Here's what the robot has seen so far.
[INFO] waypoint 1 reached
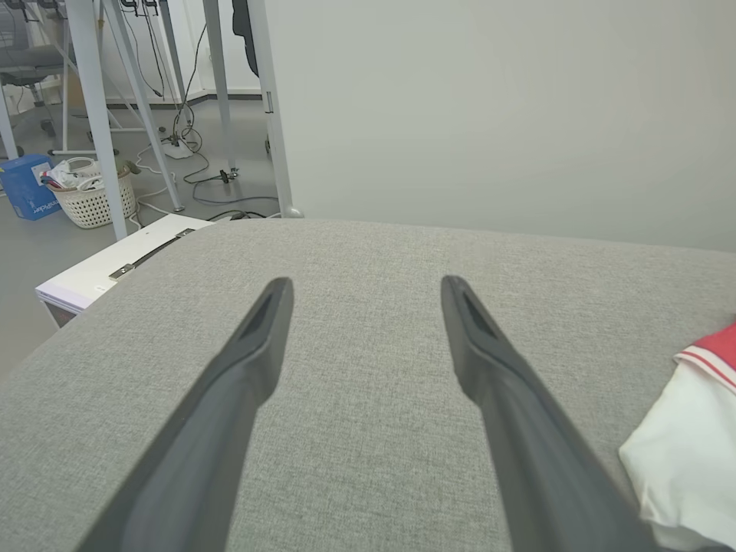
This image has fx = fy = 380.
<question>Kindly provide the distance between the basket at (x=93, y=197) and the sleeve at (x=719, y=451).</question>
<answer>Approx. 145.2 centimeters.</answer>
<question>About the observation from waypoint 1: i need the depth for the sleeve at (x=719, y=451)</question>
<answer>Approx. 19.3 centimeters.</answer>
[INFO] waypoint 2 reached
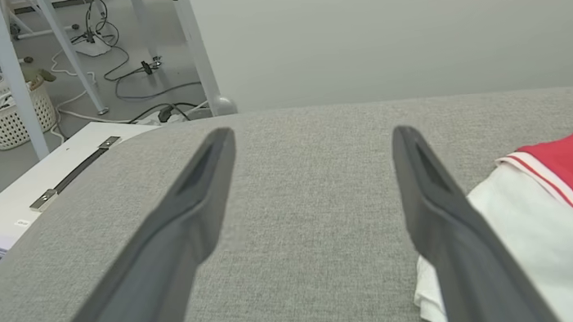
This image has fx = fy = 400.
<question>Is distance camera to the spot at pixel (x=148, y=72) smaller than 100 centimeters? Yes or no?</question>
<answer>No.</answer>
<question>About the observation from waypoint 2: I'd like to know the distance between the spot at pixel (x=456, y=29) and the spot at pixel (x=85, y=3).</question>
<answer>Approx. 269.0 centimeters.</answer>
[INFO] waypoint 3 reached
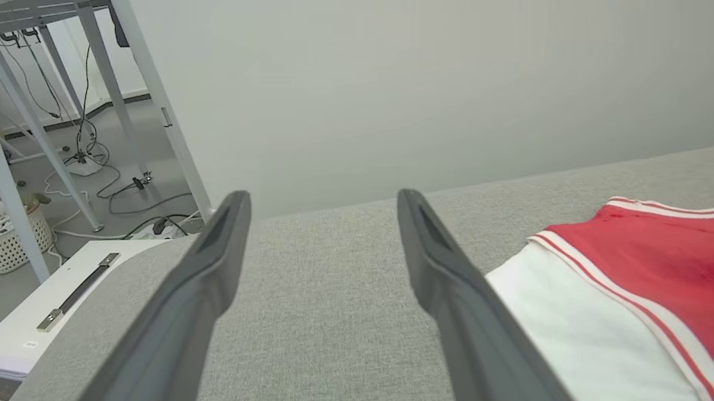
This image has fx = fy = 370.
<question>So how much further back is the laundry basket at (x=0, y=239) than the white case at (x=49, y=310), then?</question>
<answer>Approx. 36.7 centimeters.</answer>
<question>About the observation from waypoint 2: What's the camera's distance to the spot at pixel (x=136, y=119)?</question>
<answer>Approx. 122.3 centimeters.</answer>
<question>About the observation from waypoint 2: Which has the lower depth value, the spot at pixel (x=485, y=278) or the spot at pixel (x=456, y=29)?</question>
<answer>The spot at pixel (x=485, y=278).</answer>
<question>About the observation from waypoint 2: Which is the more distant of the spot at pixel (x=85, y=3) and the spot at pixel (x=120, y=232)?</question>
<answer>The spot at pixel (x=85, y=3).</answer>
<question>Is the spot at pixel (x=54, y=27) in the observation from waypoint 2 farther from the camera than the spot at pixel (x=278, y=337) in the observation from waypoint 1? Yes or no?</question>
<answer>Yes.</answer>
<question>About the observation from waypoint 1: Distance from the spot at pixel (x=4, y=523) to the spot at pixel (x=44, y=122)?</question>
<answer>Approx. 268.5 centimeters.</answer>
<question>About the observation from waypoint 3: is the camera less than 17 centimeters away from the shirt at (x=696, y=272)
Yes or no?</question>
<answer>No.</answer>
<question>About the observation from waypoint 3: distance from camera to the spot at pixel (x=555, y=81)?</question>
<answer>Approx. 58.1 centimeters.</answer>
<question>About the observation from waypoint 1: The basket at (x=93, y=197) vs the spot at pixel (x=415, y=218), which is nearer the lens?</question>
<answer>The spot at pixel (x=415, y=218).</answer>
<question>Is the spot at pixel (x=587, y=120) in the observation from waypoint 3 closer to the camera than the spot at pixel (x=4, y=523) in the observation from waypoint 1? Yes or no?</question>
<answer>No.</answer>
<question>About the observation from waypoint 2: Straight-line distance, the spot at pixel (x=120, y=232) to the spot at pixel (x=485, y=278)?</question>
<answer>Approx. 28.9 centimeters.</answer>
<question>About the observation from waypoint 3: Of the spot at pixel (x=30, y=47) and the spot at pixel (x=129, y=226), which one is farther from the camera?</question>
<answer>The spot at pixel (x=30, y=47).</answer>
